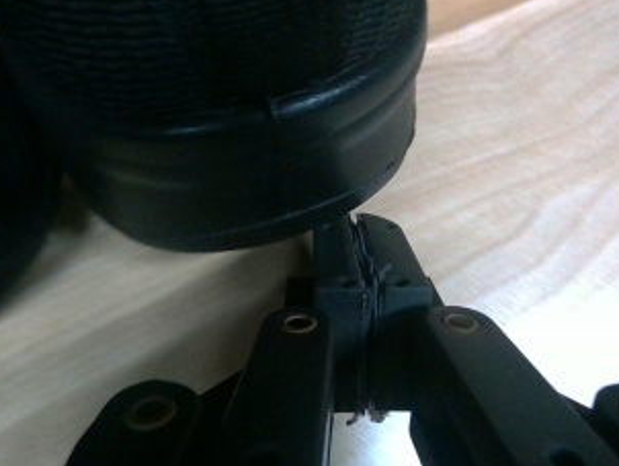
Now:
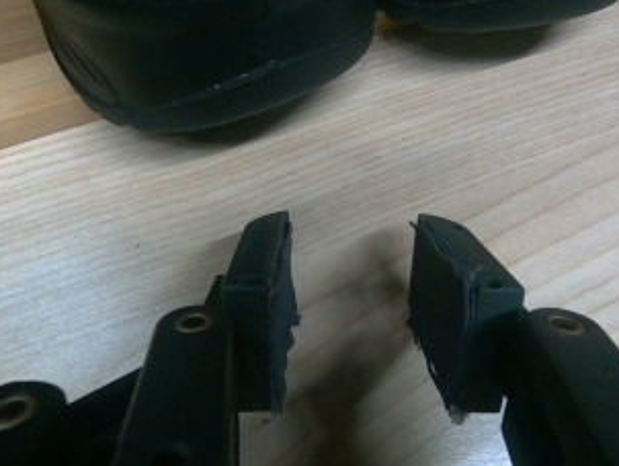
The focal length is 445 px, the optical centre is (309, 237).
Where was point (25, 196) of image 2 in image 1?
out of view
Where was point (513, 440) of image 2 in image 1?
on the gripper
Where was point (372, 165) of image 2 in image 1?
[83, 371]
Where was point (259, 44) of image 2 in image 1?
moved
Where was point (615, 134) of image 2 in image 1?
hidden
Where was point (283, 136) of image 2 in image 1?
out of view
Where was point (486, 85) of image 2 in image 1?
hidden
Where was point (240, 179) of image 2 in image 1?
out of view
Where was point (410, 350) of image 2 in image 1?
out of view
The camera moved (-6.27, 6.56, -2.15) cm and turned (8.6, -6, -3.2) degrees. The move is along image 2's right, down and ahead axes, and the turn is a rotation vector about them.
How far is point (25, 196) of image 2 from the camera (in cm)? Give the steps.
In image 1: out of view, so can't triangulate
Depth ≈ 11.9 cm
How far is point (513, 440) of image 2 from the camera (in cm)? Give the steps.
In image 1: it moves with the camera, so can't triangulate
Depth ≈ 6.6 cm
